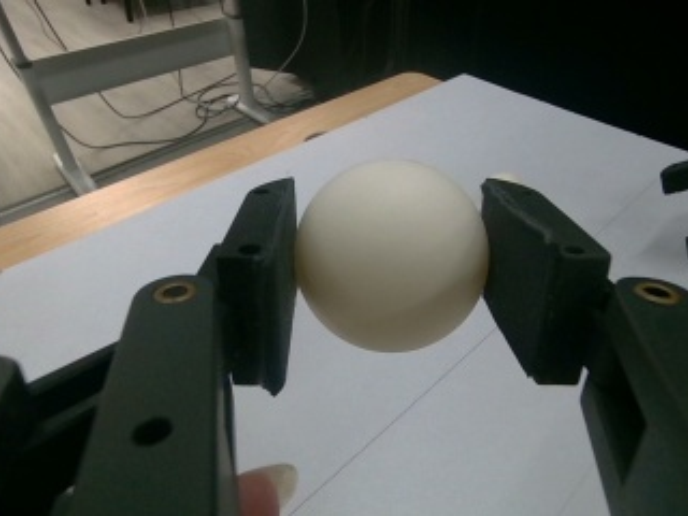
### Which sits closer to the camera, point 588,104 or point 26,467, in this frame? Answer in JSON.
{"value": "point 26,467"}

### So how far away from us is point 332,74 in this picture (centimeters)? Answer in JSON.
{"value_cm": 194.9}

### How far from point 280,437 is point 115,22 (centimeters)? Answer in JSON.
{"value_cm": 366.4}

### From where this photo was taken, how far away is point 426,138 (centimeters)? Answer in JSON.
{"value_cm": 52.7}

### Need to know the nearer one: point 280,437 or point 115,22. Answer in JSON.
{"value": "point 280,437"}

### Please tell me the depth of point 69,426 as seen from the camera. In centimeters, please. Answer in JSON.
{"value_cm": 6.8}

